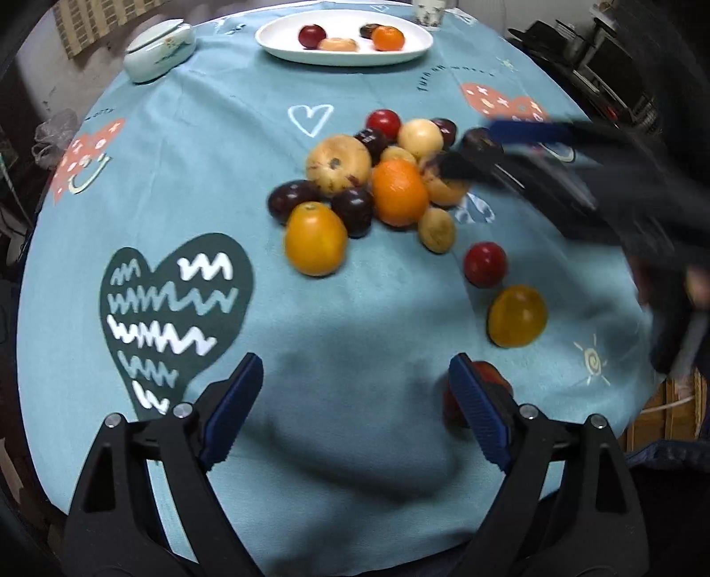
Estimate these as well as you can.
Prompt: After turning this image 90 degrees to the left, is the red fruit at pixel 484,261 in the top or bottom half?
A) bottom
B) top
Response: B)

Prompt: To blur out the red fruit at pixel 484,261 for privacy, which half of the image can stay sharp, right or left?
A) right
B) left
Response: B)

